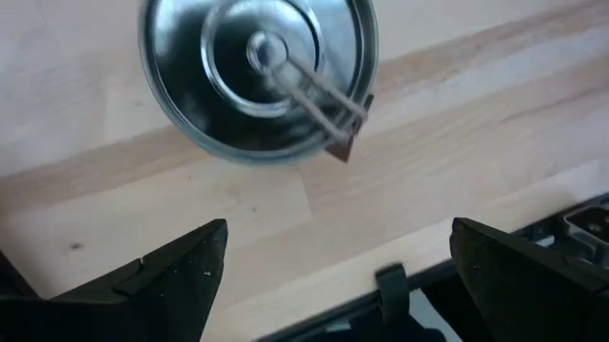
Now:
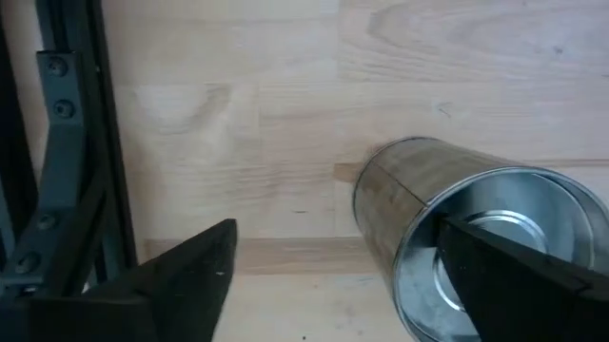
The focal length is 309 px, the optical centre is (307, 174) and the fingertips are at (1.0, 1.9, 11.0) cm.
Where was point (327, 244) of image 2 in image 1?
[174, 132]
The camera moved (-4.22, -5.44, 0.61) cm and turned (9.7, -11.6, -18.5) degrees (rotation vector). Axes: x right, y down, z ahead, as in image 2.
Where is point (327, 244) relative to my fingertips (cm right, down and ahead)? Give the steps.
In image 1: (174, 132)
Lens distortion: small
With the camera's turn undone = (174, 132) rotated by (-9.7, 11.6, 18.5) degrees = (254, 157)
Shift in y = 157 − 244 = -87 px
Pixels from centre = 157 − 174 = -17 px
Depth = (focal length × move down − pixels from centre × move ahead) ÷ shift = (309 × (-5.44) − (-17) × 0.61) ÷ (-87) = (-1680.96 − (-10.37)) ÷ (-87) = -1670.59 ÷ (-87) = 19.2 cm
Right of the camera = (x − centre x) × depth ÷ focal length = (327 − 307) × 19.2 ÷ 309 = 1.2 cm
Down from the camera = (y − centre y) × depth ÷ focal length = (244 − 174) × 19.2 ÷ 309 = 4.3 cm
From the fingertips = (right, down, depth) − fingertips = (1.2, 4.3, 19.2) − (1.0, 1.9, 11.0) = (0.2, 2.4, 8.2) cm
Between the fingers? no
